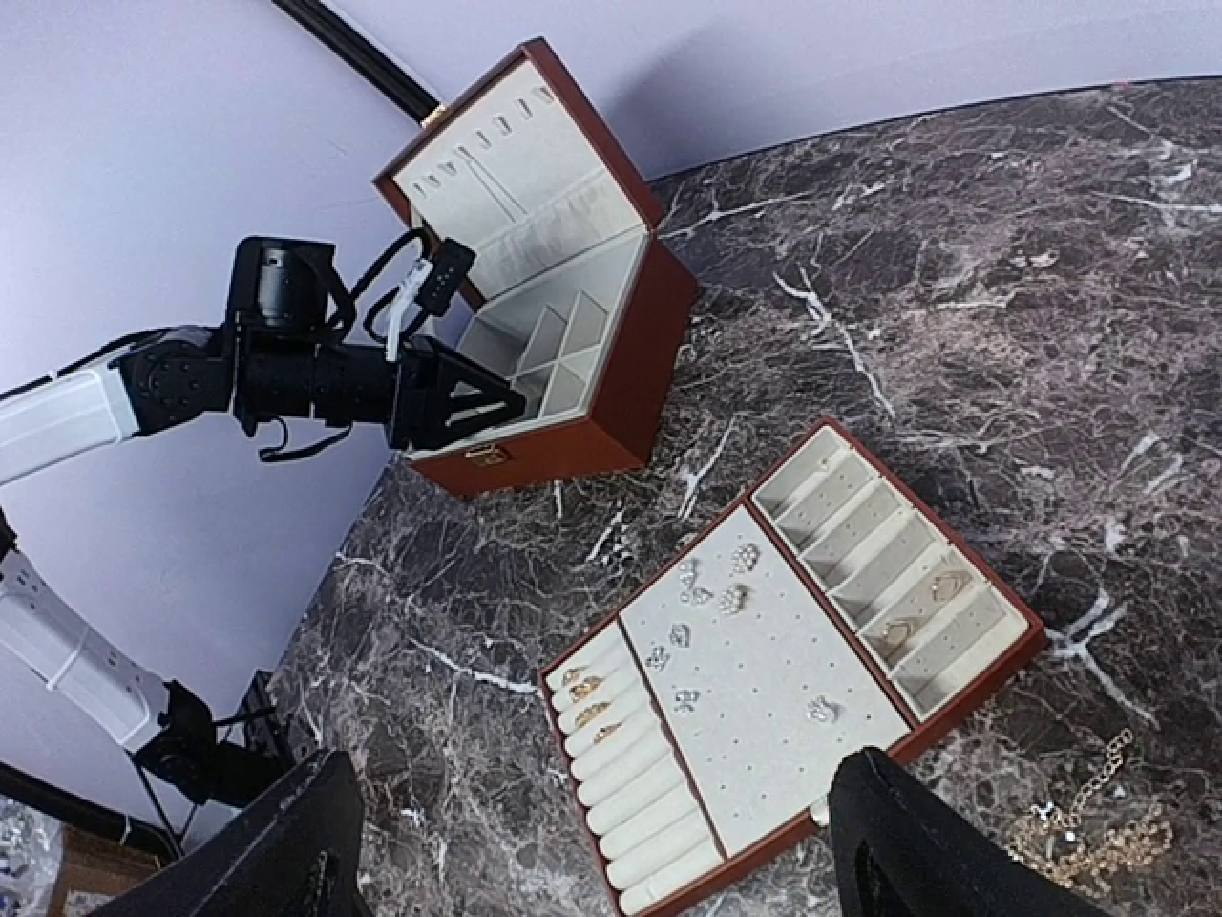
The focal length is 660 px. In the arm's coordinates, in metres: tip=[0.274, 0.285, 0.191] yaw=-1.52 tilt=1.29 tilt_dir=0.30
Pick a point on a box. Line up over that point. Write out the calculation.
Box: pixel (825, 625)
Going straight down, the gripper lands at: (909, 853)
Gap right in the image ≈ -0.010 m
Gap up in the image ≈ 0.098 m
Image right, in the arm's axes = (cos(yaw), sin(yaw)) = (cos(-1.52), sin(-1.52)) = (0.051, -0.999)
Image up, in the arm's axes = (-sin(yaw), cos(yaw)) = (0.999, 0.051)
Move = gap right × image right + gap up × image up = -0.010 × (0.051, -0.999) + 0.098 × (0.999, 0.051) = (0.097, 0.015) m
Goal = tip + move = (0.274, 0.285) + (0.097, 0.015) = (0.371, 0.300) m
Distance to move = √(0.097² + 0.015²) = 0.098 m
Lined up already (within 0.02 m)? 0.098 ≥ 0.02, so no
